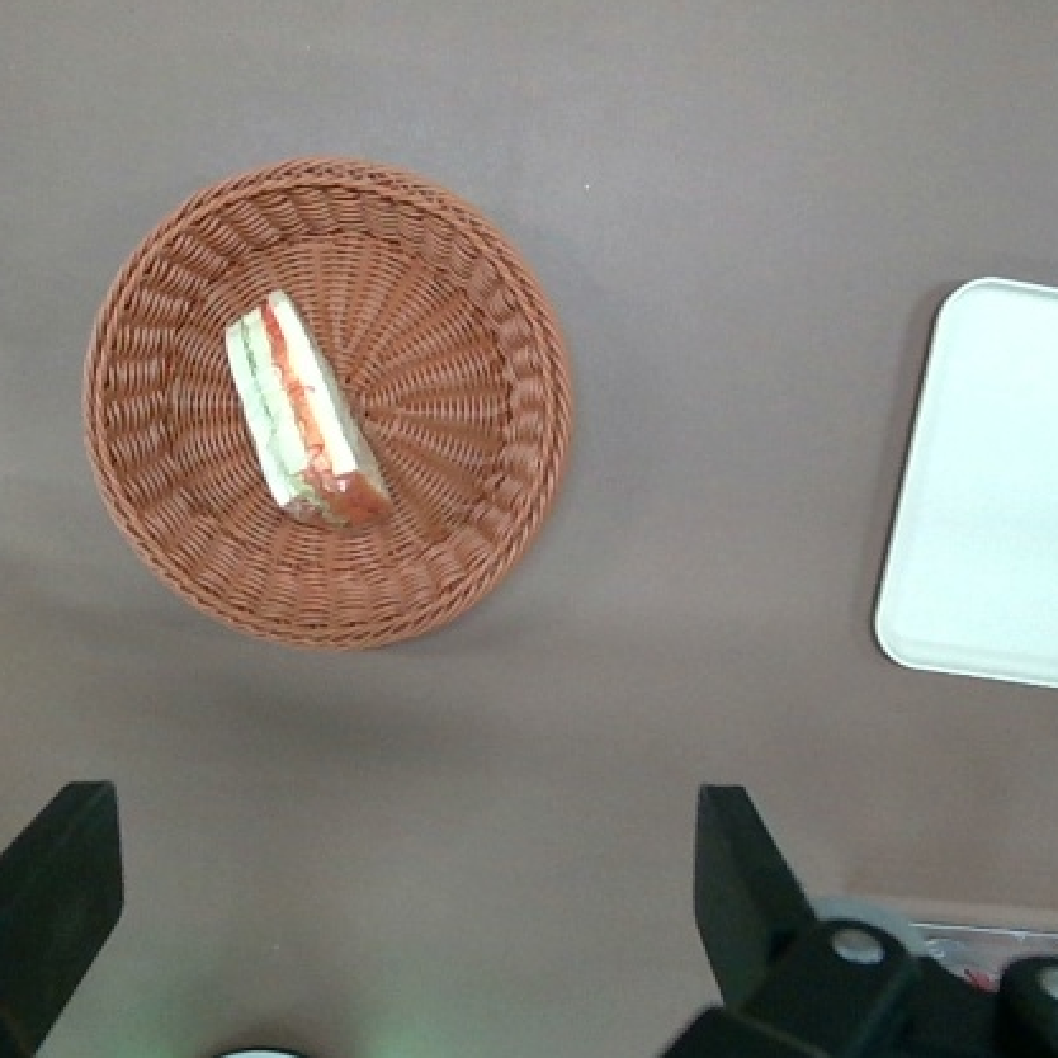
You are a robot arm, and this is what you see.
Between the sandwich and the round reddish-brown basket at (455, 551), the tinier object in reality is the sandwich.
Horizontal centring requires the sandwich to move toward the right.
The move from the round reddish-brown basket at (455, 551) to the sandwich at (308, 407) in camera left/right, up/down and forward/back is 7.9 cm to the left, 8.6 cm up and 8.7 cm back.
